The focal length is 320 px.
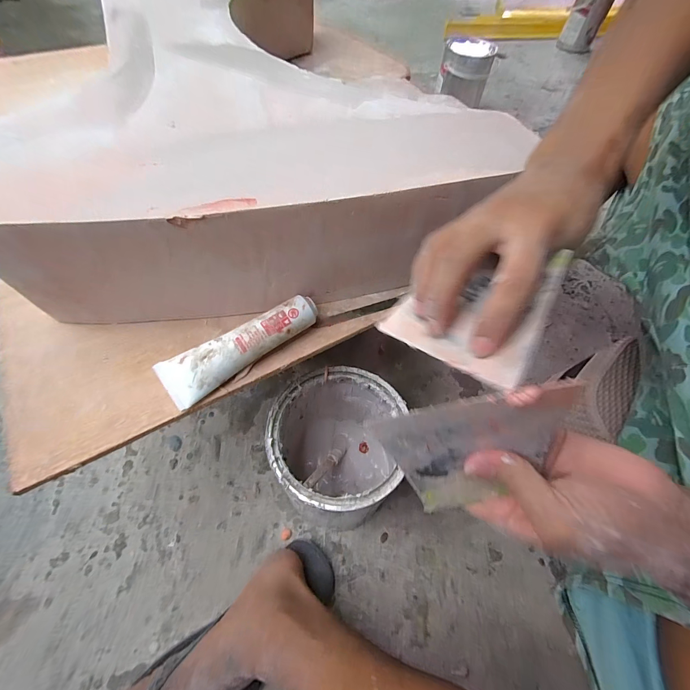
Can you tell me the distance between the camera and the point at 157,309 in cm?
33.9

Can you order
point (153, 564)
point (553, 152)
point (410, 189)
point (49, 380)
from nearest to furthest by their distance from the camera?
point (553, 152) → point (410, 189) → point (49, 380) → point (153, 564)

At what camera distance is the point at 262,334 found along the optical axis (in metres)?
0.32

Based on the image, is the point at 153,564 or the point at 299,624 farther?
the point at 153,564

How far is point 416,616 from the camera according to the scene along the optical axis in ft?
1.44

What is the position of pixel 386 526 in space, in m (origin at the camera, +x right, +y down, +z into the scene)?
(0.064, 0.280, 0.493)

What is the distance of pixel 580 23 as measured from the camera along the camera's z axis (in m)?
1.47

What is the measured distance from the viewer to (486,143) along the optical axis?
33.4 centimetres

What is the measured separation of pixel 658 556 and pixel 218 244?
358mm

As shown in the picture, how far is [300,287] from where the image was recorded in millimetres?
347

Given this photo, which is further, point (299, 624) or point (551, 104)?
point (551, 104)

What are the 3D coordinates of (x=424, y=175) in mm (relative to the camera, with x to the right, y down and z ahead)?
(73, -155, 293)

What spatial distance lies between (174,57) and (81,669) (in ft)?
2.48

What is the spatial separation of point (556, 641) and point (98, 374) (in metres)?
0.65

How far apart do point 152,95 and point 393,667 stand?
61.7 centimetres

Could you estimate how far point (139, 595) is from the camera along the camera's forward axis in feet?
1.43

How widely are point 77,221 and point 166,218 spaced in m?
0.07

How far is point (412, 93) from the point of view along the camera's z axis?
25.87 inches

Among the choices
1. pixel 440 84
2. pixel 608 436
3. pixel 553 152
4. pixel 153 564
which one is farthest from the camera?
pixel 440 84

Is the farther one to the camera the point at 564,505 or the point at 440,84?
the point at 440,84

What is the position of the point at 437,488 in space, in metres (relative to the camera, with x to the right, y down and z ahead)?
(0.067, 0.103, 0.229)

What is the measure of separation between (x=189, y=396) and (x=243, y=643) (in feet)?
0.87

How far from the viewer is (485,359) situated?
0.20 meters
